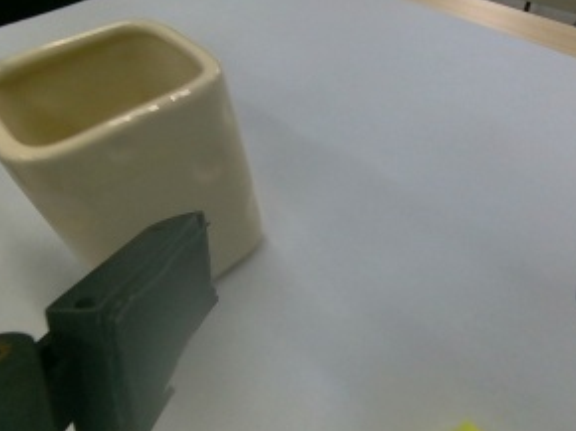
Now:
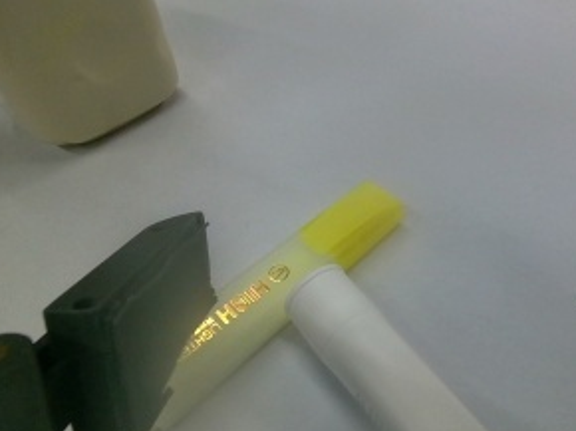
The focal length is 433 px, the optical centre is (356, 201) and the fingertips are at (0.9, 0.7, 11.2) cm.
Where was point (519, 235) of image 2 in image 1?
out of view
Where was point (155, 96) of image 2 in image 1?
[241, 250]
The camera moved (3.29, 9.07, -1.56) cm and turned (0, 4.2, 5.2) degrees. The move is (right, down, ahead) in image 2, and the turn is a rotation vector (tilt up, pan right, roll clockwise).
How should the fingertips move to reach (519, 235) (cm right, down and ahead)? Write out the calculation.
Same point in image 1: out of view, so can't triangulate
Estimated depth ~ 17.9 cm
Right of the camera = (x - centre x) * depth / focal length = (519 - 356) * 17.9 / 433 = 6.7 cm
Down from the camera = (y - centre y) * depth / focal length = (235 - 201) * 17.9 / 433 = 1.4 cm
Offset = (right, down, depth) - fingertips = (6.7, 1.4, 17.9) - (0.9, 0.7, 11.2) = (5.8, 0.7, 6.7) cm
Between the fingers? no
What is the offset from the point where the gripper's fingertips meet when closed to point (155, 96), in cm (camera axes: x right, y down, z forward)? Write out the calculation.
Same point in image 1: (241, 250)
Lens distortion: small
Corrected for the turn = (241, 250) rotated by (0, -4.2, -5.2) degrees = (211, 263)
Shift in y = 263 - 96 = 167 px
Pixels from centre = 263 - 201 = 62 px
Depth = (focal length * move down - pixels from centre * move ahead) / shift = (433 * 9.07 - 62 * (-1.56)) / 167 = (3927.31 - (-96.72)) / 167 = 4024.03 / 167 = 24.1 cm
Right of the camera = (x - centre x) * depth / focal length = (155 - 356) * 24.1 / 433 = -11.2 cm
Down from the camera = (y - centre y) * depth / focal length = (96 - 201) * 24.1 / 433 = -5.8 cm
Offset = (right, down, depth) - fingertips = (-11.2, -5.8, 24.1) - (0.9, 0.7, 11.2) = (-12.1, -6.5, 12.9) cm
Between the fingers? no
